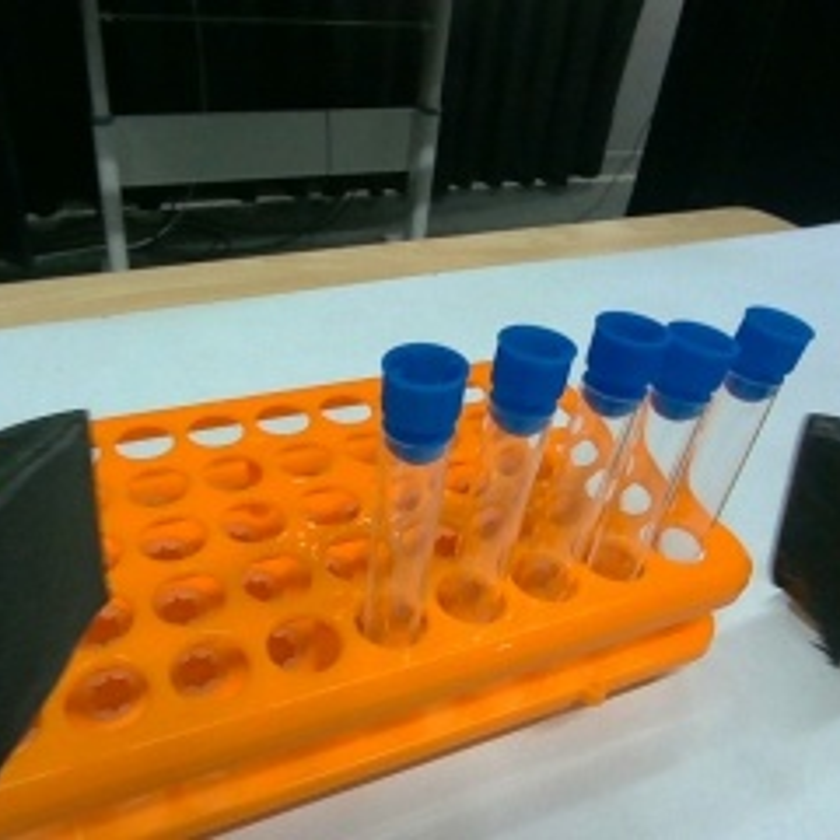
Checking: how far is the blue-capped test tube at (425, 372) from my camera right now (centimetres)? 14.6 centimetres
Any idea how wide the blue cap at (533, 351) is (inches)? 0.6 inches
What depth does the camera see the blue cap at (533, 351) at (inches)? 6.0 inches
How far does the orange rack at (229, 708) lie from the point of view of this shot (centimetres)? 16.6 centimetres
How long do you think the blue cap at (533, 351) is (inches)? 0.9 inches
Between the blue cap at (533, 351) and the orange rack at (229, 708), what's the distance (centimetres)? 10.0 centimetres
